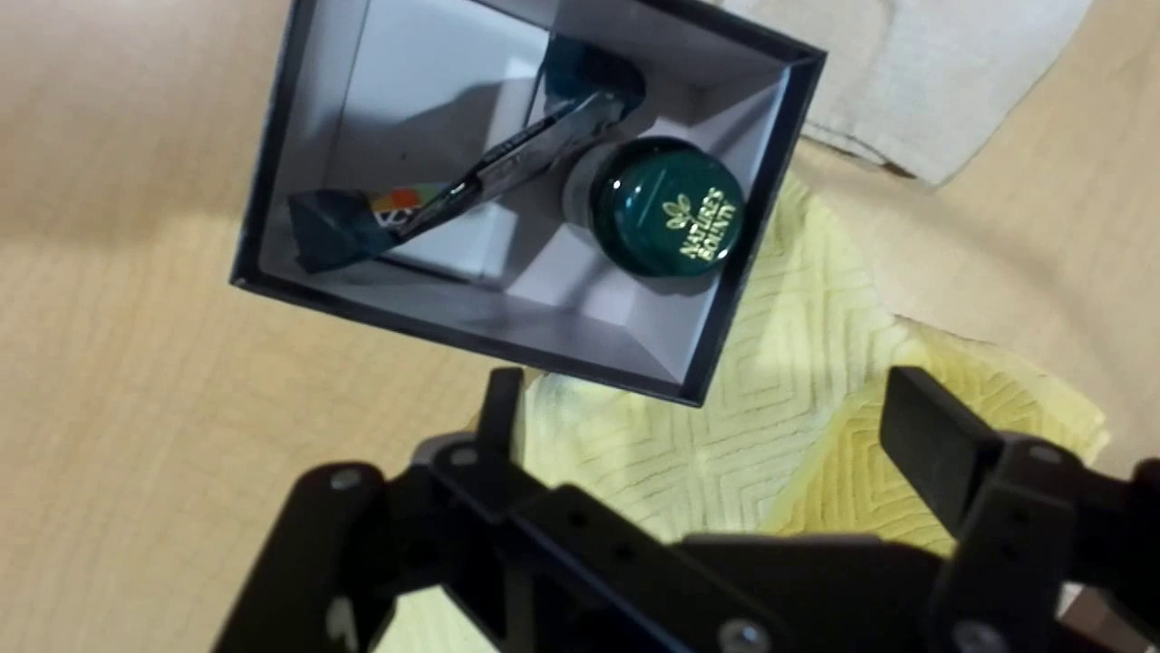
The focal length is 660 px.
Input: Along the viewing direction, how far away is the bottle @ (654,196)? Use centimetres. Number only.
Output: 20.5
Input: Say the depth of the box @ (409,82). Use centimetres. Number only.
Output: 28.0
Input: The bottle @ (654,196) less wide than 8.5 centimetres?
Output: yes
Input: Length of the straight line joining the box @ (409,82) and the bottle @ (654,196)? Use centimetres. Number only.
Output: 13.7
